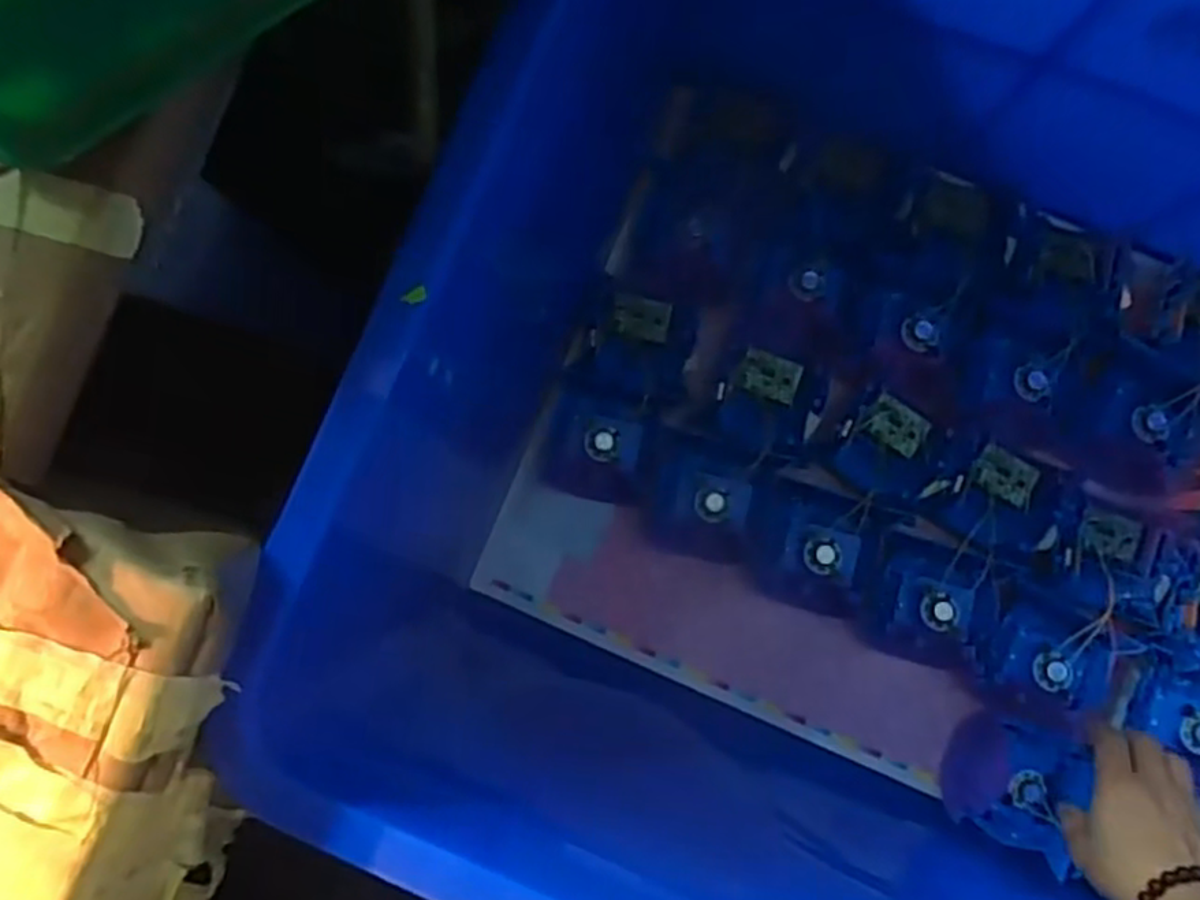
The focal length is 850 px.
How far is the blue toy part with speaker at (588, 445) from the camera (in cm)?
60.3
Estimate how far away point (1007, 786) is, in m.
0.563
